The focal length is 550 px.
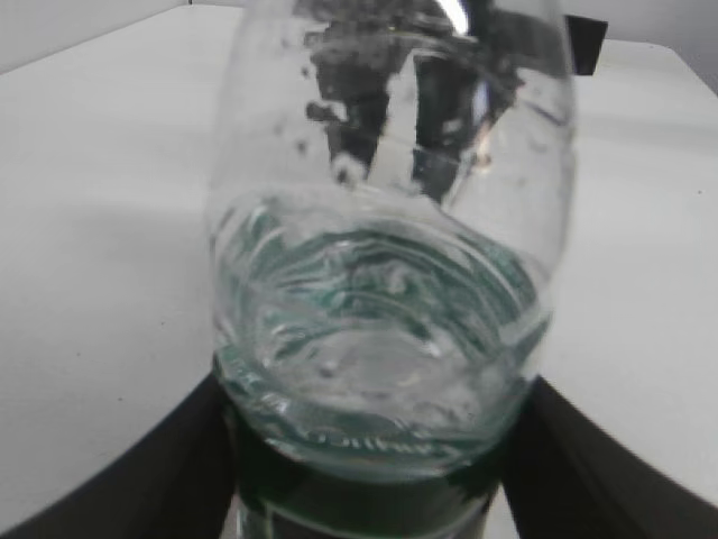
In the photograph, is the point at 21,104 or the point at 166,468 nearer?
the point at 166,468

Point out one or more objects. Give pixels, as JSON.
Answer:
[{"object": "label", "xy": [370, 494]}]

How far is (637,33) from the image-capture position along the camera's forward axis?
2.437 ft

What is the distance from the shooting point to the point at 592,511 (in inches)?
3.04

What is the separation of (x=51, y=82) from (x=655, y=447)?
1.644 feet

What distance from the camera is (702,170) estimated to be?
1.341 feet

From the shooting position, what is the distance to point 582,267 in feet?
0.960

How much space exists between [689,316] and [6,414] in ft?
0.929

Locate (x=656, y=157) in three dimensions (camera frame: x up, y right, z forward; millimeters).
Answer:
(71, 225, 422)

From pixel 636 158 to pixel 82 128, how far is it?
406 millimetres

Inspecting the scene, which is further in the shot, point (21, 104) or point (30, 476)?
point (21, 104)

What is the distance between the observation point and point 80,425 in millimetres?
175

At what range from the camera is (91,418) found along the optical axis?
0.583ft

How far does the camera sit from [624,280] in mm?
286

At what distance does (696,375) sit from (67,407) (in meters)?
0.238

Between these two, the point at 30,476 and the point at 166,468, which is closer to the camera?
the point at 166,468

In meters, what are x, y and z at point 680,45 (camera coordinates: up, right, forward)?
(0.271, 0.424, 0.735)

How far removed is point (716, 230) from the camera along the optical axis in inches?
13.18
